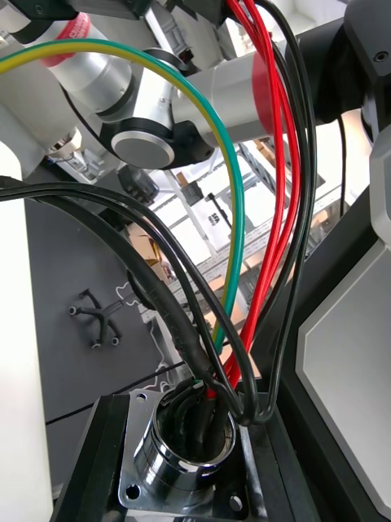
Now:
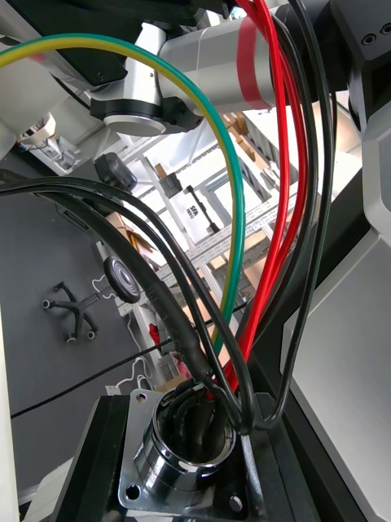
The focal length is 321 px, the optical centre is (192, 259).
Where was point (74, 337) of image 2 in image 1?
[99, 343]
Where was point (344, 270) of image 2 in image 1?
[354, 278]
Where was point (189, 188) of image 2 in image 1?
[210, 195]
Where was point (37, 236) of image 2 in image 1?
[64, 245]
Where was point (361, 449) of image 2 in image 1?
[370, 444]
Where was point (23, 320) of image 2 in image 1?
[51, 326]
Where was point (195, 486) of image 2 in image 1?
moved
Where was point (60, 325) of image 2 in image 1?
[86, 331]
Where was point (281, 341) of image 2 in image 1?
[296, 344]
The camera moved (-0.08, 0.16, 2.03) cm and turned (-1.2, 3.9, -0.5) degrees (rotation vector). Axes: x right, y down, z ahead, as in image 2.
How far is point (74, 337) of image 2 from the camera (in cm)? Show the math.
Same point in image 1: (99, 343)
Lens distortion: small
Corrected for the turn = (99, 343) rotated by (1.2, -3.9, 0.5) degrees = (75, 337)
Parallax in x = 75 - 74 = 1 px, too small to triangulate
Depth by eye ~ 188.3 cm
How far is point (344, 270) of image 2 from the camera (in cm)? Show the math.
Same point in image 1: (354, 278)
Lens distortion: small
Corrected for the turn = (354, 278) rotated by (1.2, -3.9, 0.5) degrees = (327, 272)
Parallax in x = 327 - 344 = -17 px
Pixels from centre = 327 - 192 = 135 px
Depth = (focal length * move right - pixels from centre * move ahead) / parallax = (321 * (-0.08) - 135 * 2.03) / (-17) = (-25.68 - 274.05) / (-17) = -299.73 / (-17) = 17.6 cm
